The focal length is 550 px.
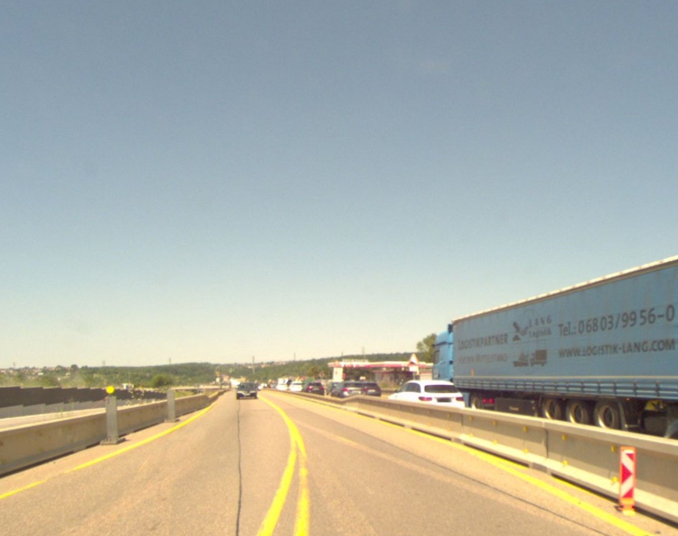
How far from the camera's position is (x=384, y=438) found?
534 inches

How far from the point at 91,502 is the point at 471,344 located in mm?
16736

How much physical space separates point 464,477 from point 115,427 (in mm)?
9754

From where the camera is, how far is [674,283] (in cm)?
1129

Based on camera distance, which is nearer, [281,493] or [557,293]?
[281,493]

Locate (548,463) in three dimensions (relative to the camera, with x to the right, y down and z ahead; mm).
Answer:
(3194, 2942, 7901)

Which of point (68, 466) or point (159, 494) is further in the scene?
point (68, 466)

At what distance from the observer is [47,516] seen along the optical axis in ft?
22.2

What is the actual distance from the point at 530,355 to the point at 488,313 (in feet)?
11.7

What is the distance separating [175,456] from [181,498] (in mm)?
4583

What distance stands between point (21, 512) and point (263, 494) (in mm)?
3182

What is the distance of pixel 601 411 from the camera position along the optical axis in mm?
13529

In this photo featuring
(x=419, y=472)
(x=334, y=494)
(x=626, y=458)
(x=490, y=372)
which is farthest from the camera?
(x=490, y=372)

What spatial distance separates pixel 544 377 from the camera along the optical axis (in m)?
16.0

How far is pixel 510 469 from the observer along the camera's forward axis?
29.1ft

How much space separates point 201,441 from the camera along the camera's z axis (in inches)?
578

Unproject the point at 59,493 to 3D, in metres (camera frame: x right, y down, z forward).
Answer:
(-4.22, 3.40, 8.02)

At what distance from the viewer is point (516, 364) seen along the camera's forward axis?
58.4 ft

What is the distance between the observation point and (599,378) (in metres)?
13.4

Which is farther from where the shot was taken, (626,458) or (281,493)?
(281,493)

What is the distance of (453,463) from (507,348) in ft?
32.2

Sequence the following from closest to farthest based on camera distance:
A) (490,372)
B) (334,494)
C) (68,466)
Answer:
(334,494), (68,466), (490,372)

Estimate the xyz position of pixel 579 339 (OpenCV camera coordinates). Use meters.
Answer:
(6.41, 1.92, 14.42)
